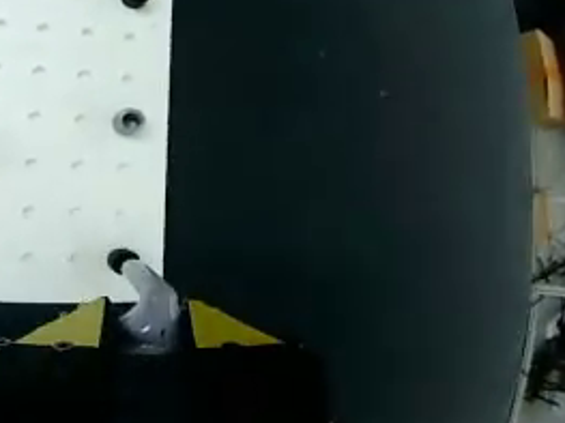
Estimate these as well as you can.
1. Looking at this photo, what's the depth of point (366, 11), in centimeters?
27.9 centimeters.
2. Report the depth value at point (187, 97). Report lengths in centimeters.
21.0 centimeters.
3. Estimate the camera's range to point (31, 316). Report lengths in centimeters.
17.4 centimeters.
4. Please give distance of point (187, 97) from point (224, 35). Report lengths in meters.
0.041 meters.
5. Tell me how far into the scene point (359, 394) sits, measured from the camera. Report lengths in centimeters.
28.9 centimeters.
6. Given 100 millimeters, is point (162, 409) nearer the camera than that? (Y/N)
N.
